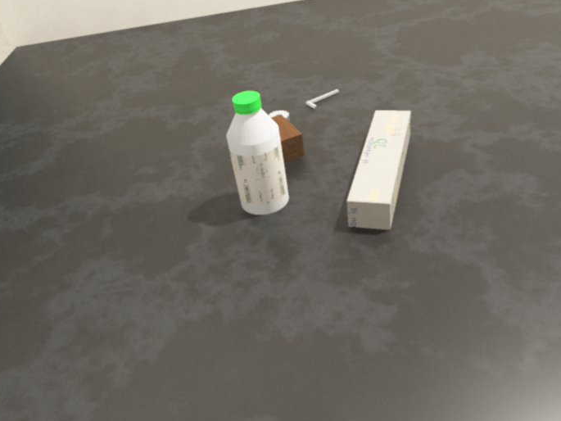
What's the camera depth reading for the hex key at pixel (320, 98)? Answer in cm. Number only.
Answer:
87.3
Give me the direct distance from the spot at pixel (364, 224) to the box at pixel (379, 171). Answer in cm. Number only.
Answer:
6.7
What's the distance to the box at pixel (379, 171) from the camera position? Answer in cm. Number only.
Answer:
63.3
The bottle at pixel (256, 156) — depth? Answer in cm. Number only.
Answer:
61.1
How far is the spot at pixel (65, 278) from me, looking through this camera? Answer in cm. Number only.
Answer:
61.4
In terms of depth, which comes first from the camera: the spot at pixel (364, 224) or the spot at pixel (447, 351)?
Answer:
spot at pixel (447, 351)
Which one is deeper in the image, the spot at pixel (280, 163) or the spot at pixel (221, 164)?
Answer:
spot at pixel (221, 164)
